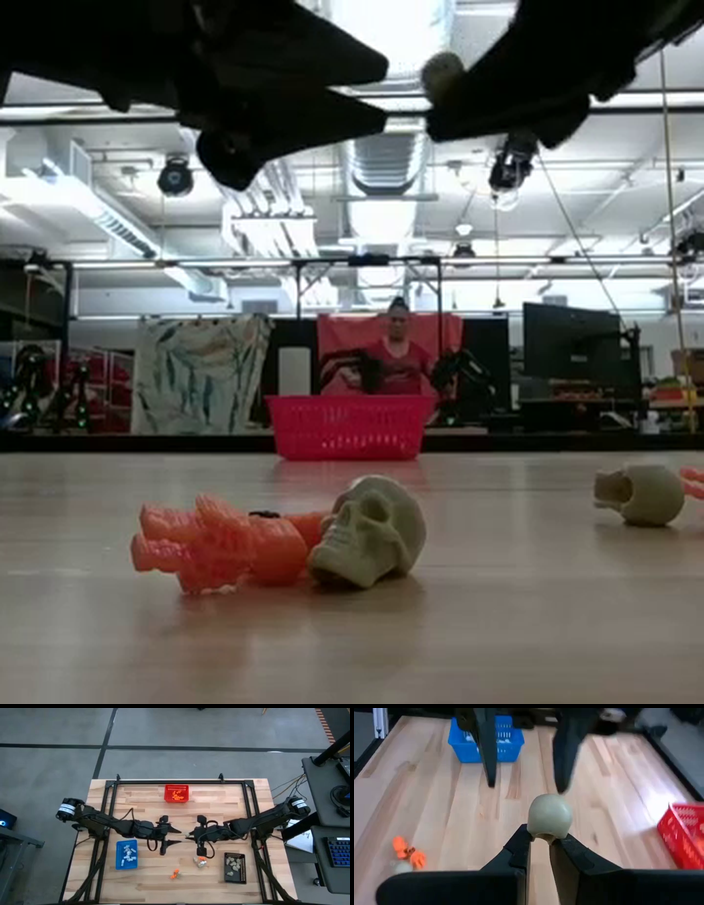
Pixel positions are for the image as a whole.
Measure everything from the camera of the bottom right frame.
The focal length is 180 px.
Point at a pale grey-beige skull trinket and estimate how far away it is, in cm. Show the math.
Pixel: (549, 815)
Opposite edges: (529, 810), (570, 825)
Apparent span = sqrt((570 - 529)**2 + (825 - 810)**2) = 44 px
Real span ~ 2.0 cm
Depth = focal length * real span / apparent span = 180 * 2.0 / 44 = 8.2 cm
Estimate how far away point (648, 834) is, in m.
0.338
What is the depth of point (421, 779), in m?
0.355
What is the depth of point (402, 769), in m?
0.364
